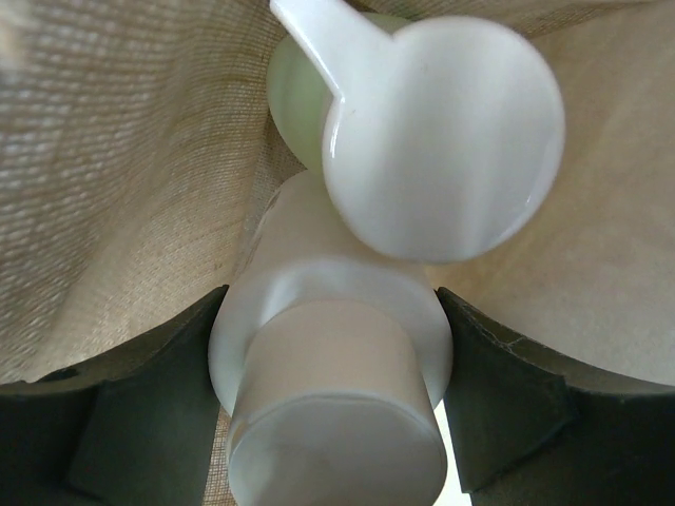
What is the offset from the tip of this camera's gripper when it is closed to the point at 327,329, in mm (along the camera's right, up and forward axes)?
(0, 0, -58)

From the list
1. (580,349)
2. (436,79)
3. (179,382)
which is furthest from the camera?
(580,349)

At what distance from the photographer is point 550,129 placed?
0.078 metres

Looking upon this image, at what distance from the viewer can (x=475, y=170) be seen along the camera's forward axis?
8.1 centimetres

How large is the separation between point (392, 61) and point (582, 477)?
0.247 feet

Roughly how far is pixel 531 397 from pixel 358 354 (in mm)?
33

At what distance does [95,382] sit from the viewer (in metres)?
0.066

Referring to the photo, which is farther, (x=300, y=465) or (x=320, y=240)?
(x=320, y=240)

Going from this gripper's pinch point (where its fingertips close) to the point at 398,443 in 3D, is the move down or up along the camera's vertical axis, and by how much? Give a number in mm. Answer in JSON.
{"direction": "down", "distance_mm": 20}

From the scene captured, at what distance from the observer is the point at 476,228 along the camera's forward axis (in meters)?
0.085

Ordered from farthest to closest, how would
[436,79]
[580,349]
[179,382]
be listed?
[580,349] > [179,382] > [436,79]

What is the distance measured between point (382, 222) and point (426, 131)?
0.066 feet

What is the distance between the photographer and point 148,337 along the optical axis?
97 mm

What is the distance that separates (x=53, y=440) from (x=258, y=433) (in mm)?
32

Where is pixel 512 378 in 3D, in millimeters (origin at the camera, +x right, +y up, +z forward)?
(36, -25, 83)

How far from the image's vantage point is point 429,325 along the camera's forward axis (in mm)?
108

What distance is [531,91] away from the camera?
76 millimetres

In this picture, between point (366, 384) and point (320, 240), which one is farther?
point (320, 240)

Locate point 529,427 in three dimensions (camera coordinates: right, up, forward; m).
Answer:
(0.036, -0.032, 0.076)

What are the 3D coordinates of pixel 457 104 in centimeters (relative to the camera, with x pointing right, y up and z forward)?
(2.2, 2.8, 7.6)

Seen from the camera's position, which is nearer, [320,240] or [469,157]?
[469,157]

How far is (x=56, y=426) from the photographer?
0.053 m

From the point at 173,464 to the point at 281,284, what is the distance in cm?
4.7

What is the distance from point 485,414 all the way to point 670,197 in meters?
0.073

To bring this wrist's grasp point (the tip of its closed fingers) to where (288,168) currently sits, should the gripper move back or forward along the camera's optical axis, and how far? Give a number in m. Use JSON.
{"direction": "forward", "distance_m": 0.080}

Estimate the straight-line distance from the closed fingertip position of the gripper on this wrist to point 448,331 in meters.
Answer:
0.049

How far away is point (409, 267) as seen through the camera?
0.371 ft
